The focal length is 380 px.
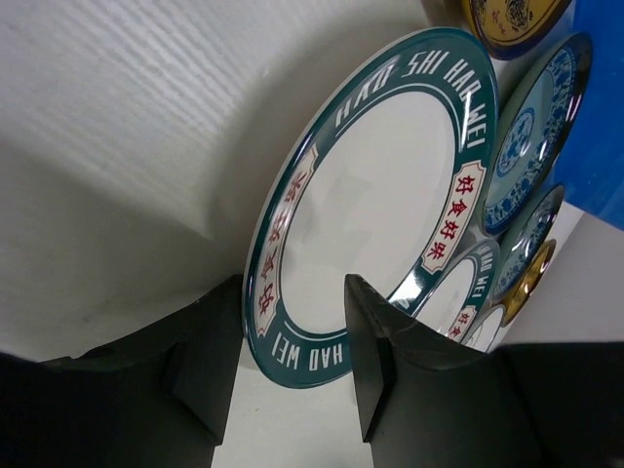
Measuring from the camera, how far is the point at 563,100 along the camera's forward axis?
0.31 meters

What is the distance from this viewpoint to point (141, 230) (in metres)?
0.11

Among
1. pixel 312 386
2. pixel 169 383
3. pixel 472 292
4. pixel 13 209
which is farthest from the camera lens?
pixel 472 292

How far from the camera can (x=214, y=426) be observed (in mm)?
97

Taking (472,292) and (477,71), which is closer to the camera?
(477,71)

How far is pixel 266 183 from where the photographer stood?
138 mm

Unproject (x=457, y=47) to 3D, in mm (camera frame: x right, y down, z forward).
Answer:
(60, -80, 158)

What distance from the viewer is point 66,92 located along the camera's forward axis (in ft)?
0.28

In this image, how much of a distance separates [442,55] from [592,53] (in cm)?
20.2

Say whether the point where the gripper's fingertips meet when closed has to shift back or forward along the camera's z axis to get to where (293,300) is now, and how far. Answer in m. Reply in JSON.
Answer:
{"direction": "forward", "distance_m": 0.032}

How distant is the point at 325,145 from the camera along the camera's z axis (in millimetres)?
138

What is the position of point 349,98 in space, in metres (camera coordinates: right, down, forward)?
(0.012, -0.049, 0.132)

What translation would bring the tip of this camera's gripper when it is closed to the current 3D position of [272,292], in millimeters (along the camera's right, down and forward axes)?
(-11, 5, 8)

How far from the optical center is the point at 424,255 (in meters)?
0.26

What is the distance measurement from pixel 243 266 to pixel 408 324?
0.08 m

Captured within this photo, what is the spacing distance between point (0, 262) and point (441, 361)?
102mm

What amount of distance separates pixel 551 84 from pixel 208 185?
0.931ft

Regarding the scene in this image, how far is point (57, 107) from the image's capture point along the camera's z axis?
0.277 ft

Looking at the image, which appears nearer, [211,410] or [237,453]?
[211,410]

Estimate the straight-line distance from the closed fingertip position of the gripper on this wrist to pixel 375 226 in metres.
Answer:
0.07

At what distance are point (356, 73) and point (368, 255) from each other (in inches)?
4.38

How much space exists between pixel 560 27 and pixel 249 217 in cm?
26.1

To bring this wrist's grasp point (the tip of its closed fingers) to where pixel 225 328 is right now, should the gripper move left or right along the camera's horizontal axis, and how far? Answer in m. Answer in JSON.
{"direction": "left", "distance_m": 0.020}

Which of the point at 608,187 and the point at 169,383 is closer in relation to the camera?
the point at 169,383

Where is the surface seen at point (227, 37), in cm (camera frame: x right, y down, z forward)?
(-2.4, -5.5, 10.4)

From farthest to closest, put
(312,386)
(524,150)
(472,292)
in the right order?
(472,292)
(524,150)
(312,386)

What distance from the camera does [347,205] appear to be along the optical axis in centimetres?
17.9
